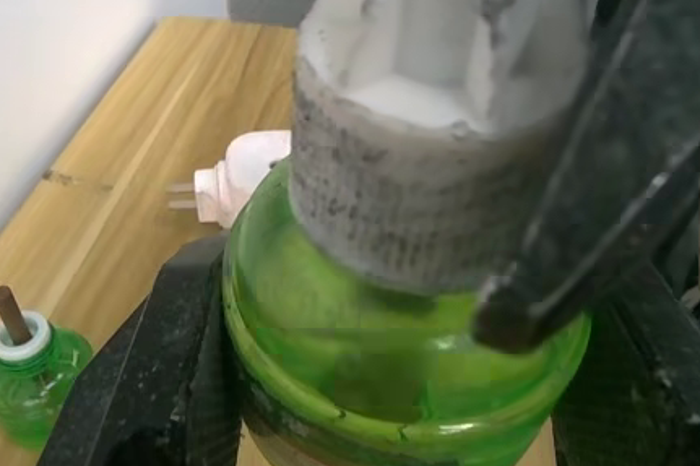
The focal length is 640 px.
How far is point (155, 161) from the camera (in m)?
0.383
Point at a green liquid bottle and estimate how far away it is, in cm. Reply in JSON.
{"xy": [400, 377], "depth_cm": 5.9}
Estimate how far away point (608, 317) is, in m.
0.068
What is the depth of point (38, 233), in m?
0.333
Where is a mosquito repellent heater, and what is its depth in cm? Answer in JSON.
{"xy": [241, 168], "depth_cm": 33.9}
